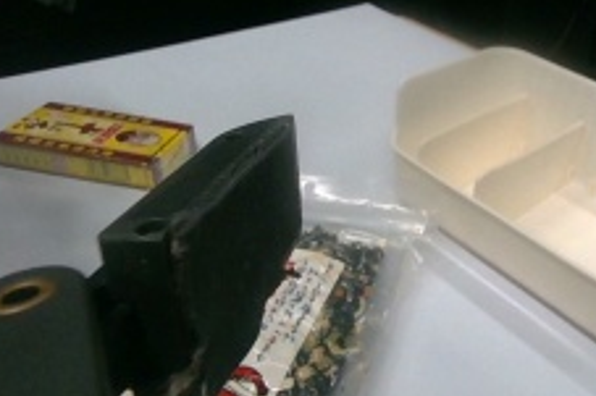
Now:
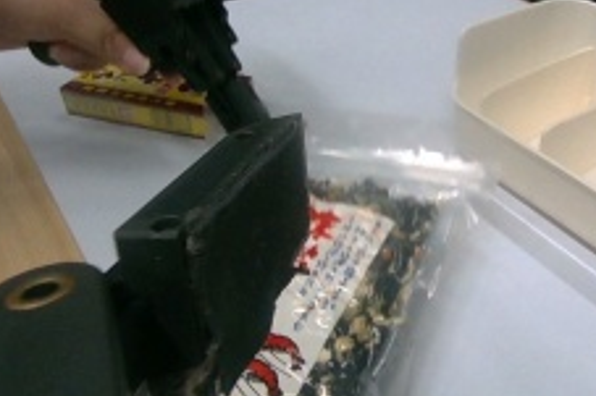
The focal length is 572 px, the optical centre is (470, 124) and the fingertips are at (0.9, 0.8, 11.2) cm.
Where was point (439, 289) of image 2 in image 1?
[387, 327]
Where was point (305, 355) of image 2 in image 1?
[269, 383]
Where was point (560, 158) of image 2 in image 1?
[493, 203]
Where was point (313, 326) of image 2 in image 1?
[275, 357]
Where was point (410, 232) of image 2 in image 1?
[360, 273]
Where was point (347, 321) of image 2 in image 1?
[307, 352]
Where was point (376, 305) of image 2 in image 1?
[333, 337]
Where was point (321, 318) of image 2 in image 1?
[282, 350]
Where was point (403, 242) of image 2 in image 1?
[353, 282]
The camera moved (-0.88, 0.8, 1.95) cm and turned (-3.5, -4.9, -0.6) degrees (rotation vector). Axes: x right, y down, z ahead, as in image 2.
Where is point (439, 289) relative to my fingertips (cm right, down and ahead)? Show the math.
In image 1: (387, 327)
Lens distortion: too large to triangulate
Depth by eye ~ 31.7 cm
Right of the camera = (x - centre x) * depth / focal length = (439 - 470) * 31.7 / 572 = -1.7 cm
Down from the camera = (y - centre y) * depth / focal length = (289 - 124) * 31.7 / 572 = 9.1 cm
Offset = (right, down, depth) - fingertips = (-1.7, 9.1, 31.7) - (0.9, 0.8, 11.2) = (-2.6, 8.3, 20.5) cm
Would closing now pinch that exact spot? no
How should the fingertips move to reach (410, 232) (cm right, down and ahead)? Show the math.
In image 1: (360, 273)
Lens distortion: small
Without the rotation = (360, 273) rotated by (3.5, 4.9, 0.6) degrees = (410, 234)
Parallax in y = 234 - 232 = 2 px, too small to triangulate
Depth by eye ~ 32.1 cm
Right of the camera = (x - centre x) * depth / focal length = (410 - 470) * 32.1 / 572 = -3.4 cm
Down from the camera = (y - centre y) * depth / focal length = (232 - 124) * 32.1 / 572 = 6.1 cm
Offset = (right, down, depth) - fingertips = (-3.4, 6.1, 32.1) - (0.9, 0.8, 11.2) = (-4.3, 5.3, 20.9) cm
Would closing now pinch that exact spot? no
